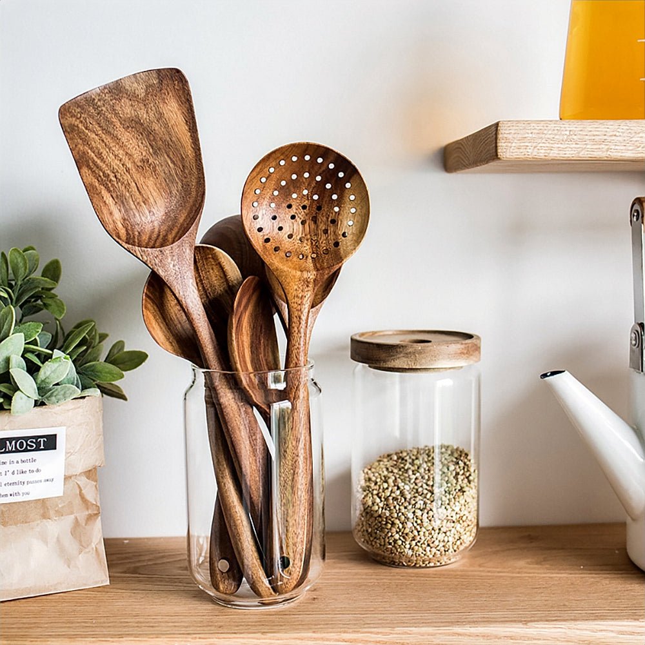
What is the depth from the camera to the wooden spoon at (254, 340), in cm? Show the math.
Opposite edges: (247, 276), (267, 422)
Actual size parallel to the image plane ≈ 13.2 cm
Size in the image = √((267 − 247)² + (422 − 276)²) = 147 px
Focal length ≈ 780 px
Depth = focal length × actual size ÷ size in the image = 780 × 13.2 ÷ 147 = 70.0 cm
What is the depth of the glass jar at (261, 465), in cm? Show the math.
Opposite edges: (252, 372), (258, 607)
Actual size parallel to the image plane ≈ 21.2 cm
Size in the image = √((258 − 252)² + (607 − 372)²) = 235 px
Depth = focal length × actual size ÷ size in the image = 780 × 21.2 ÷ 235 = 70.4 cm
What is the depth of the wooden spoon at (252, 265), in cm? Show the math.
Opposite edges: (201, 239), (322, 304)
Actual size parallel to the image plane ≈ 13.3 cm
Size in the image = √((322 − 201)² + (304 − 239)²) = 137 px
Depth = focal length × actual size ÷ size in the image = 780 × 13.3 ÷ 137 = 75.7 cm
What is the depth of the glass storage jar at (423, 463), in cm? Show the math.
Opposite edges: (414, 329), (414, 568)
Actual size parallel to the image plane ≈ 24.3 cm
Size in the image = 568 − 329 = 239 px
Depth = focal length × actual size ÷ size in the image = 780 × 24.3 ÷ 239 = 79.3 cm
